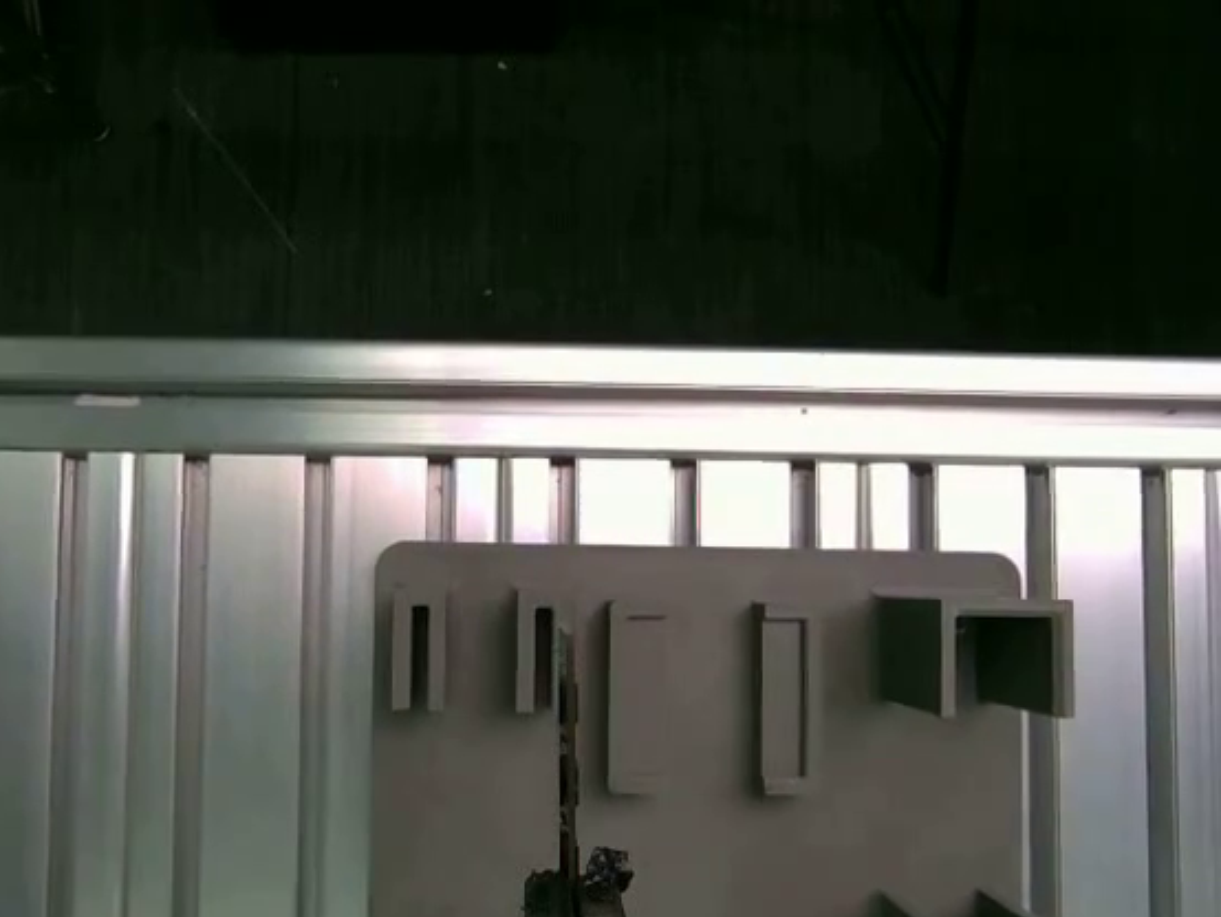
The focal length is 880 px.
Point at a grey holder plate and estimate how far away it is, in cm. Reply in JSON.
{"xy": [803, 732], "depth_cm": 26.5}
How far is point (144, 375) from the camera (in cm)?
27.9
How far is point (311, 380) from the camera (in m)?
0.281
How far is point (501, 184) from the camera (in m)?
1.085
